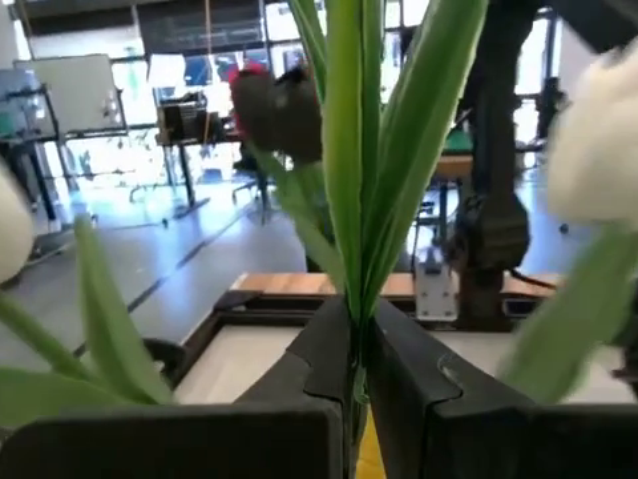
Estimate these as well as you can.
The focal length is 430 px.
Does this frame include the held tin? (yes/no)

no

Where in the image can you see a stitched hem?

There isn't a stitched hem in this view.

Where in the image can you see any green stems?

column 354, row 285

